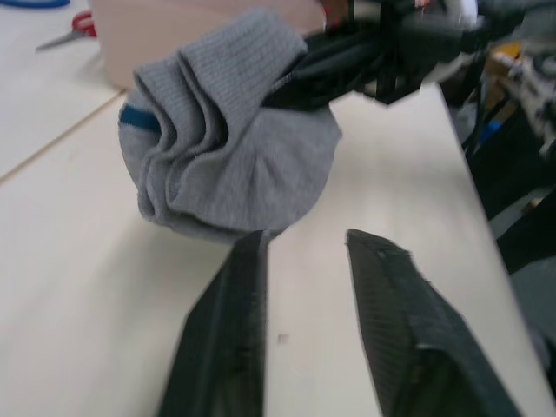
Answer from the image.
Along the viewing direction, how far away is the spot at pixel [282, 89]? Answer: 15.5 cm
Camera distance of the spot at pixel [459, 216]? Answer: 33.2 cm
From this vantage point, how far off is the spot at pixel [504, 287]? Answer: 27.2 cm
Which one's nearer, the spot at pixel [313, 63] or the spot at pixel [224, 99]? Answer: the spot at pixel [224, 99]
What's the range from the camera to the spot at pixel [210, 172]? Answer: 13.8 cm
